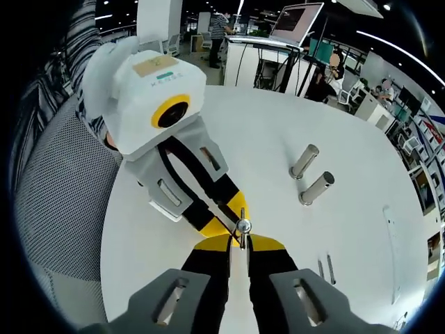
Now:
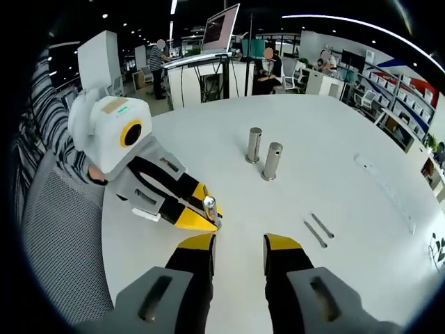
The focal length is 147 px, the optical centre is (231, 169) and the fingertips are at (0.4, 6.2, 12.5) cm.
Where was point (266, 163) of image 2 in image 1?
[310, 187]
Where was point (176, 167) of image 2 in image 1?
[218, 164]
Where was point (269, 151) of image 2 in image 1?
[320, 178]
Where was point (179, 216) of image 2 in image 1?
[205, 226]
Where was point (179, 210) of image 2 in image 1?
[207, 219]
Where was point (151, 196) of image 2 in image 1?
[177, 194]
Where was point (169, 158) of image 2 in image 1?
[212, 149]
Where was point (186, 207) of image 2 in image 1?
[215, 217]
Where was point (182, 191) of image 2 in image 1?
[216, 193]
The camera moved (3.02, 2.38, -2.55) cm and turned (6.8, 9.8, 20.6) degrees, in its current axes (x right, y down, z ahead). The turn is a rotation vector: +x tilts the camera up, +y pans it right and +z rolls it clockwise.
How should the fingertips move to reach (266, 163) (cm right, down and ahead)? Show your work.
Match in image 1: (310, 187)
Lens distortion: too large to triangulate
Depth ≈ 22.5 cm
Right of the camera ≈ 5.5 cm
Down from the camera ≈ -1.1 cm
Offset = (right, down, depth) - fingertips = (5.5, -1.1, 22.5) - (0.4, 6.2, 12.5) = (5.1, -7.3, 10.0) cm
If I closed now, would that point be between the fingertips? no
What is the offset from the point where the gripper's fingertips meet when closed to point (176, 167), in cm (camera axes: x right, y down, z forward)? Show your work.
Match in image 1: (218, 164)
Lens distortion: small
Corrected for the turn = (218, 164) rotated by (-6.8, -9.8, -20.6) degrees = (195, 191)
Disparity in y = 191 - 167 = 24 px
Pixels from centre = 191 - 169 = 22 px
Depth = (focal length · move down - pixels from centre · move ahead) / disparity = (147 · 2.38 - 22 · (-2.55)) / 24 = (349.86 - (-56.1)) / 24 = 405.96 / 24 = 16.9 cm
Right of the camera ≈ -6.5 cm
Down from the camera ≈ -0.3 cm
Offset = (right, down, depth) - fingertips = (-6.5, -0.3, 16.9) - (0.4, 6.2, 12.5) = (-6.9, -6.5, 4.4) cm
If I closed now, would that point be between the fingertips? no
